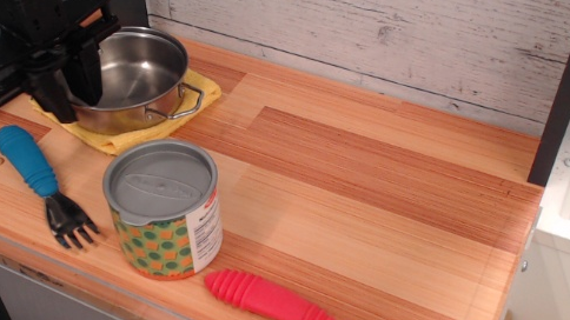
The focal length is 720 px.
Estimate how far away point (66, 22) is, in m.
0.450
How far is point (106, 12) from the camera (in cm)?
48.1
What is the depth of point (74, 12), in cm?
46.3
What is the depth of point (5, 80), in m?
0.452
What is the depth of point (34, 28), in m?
0.435
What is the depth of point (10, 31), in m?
0.456
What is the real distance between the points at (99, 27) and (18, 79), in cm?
6.6
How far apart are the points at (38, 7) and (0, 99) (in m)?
0.063
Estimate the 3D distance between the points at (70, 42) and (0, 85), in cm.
5.4
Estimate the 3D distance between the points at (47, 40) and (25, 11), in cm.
2.6
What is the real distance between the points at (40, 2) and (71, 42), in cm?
4.6
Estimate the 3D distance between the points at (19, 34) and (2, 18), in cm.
1.6
